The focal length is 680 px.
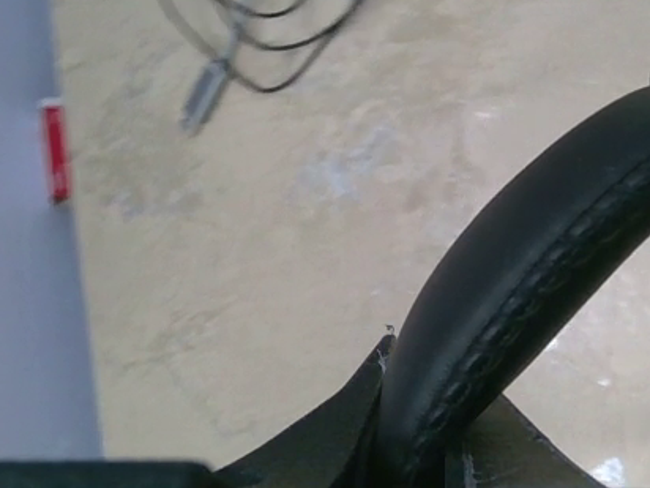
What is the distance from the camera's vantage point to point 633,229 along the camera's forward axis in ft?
0.24

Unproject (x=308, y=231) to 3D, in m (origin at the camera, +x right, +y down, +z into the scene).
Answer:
(-0.008, -0.007, 0.392)

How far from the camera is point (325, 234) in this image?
15.13 inches

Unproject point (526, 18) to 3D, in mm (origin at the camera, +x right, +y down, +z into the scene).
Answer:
(96, -109, 314)

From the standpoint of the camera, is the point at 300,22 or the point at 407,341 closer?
the point at 407,341

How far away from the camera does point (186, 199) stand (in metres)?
0.45

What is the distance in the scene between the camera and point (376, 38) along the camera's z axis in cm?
36.8

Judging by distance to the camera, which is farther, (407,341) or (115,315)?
(115,315)

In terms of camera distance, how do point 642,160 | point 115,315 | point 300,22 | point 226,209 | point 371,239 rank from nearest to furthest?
point 642,160 < point 371,239 < point 300,22 < point 226,209 < point 115,315

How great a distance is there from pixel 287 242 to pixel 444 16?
0.500 feet

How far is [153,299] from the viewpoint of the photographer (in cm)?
46.8

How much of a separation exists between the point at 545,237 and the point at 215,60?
1.279 ft

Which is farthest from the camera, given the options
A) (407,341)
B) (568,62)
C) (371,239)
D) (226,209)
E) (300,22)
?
(226,209)

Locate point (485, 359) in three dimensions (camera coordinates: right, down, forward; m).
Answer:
(0.019, 0.014, 0.080)

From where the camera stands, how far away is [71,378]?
537 millimetres

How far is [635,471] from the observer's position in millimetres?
275

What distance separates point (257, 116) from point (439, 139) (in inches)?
4.94

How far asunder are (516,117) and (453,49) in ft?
0.17

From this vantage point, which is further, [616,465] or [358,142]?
[358,142]

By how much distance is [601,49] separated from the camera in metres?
0.29

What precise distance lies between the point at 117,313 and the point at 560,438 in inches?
12.26

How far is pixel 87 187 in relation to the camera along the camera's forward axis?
1.684 ft

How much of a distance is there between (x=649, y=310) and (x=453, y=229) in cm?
10.4
